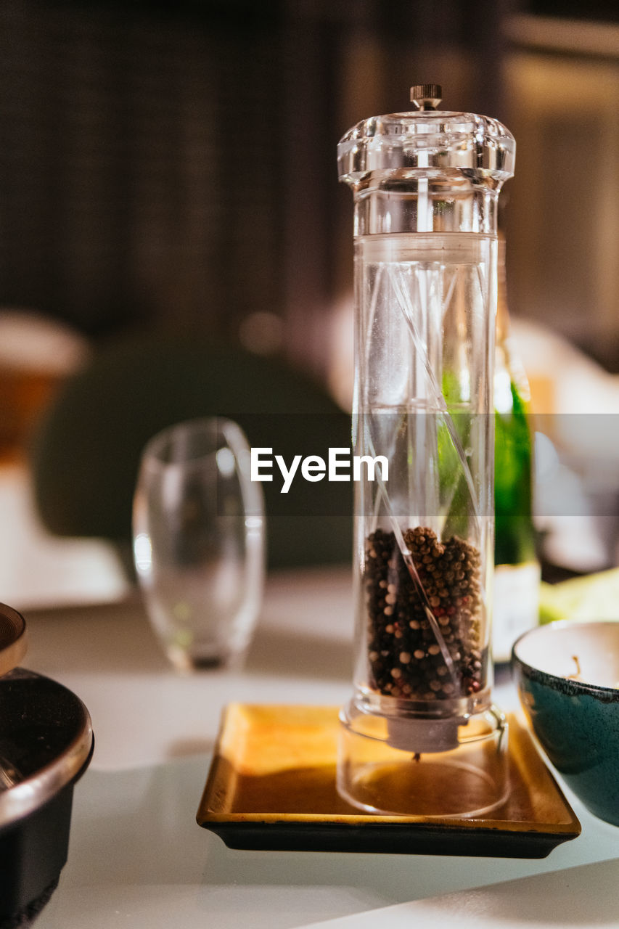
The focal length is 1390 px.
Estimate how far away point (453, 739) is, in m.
0.461
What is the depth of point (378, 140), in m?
0.450
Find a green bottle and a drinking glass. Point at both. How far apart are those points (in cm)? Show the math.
Green bottle: pixel (511, 490), depth: about 61.9 cm
Drinking glass: pixel (200, 541), depth: about 61.0 cm
Difference in the image plane: about 14.0 cm
Depth difference = 61.9 - 61.0 = 0.9 cm
Total distance = sqrt(difference in the image plane^2 + depth difference^2) = sqrt(14.0^2 + 0.9^2) = 14.0 cm
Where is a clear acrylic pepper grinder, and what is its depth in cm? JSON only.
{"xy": [427, 464], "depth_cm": 46.9}
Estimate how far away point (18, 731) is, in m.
0.413
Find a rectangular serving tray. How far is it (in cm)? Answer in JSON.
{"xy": [316, 818], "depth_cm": 43.9}
